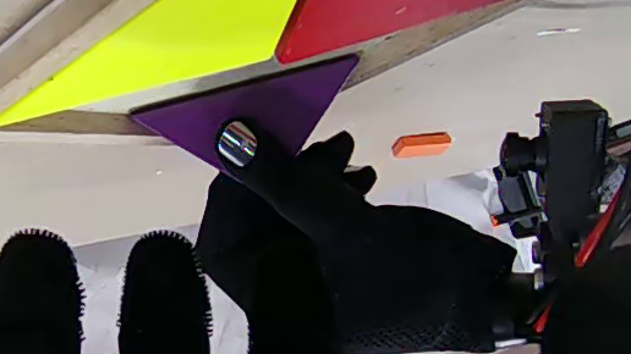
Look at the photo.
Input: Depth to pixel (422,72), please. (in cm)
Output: 37.1 centimetres, roughly.
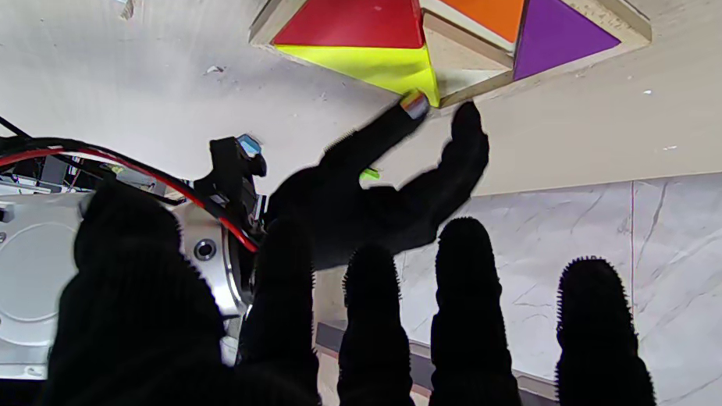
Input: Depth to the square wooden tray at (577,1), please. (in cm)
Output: 18.2 centimetres, roughly.
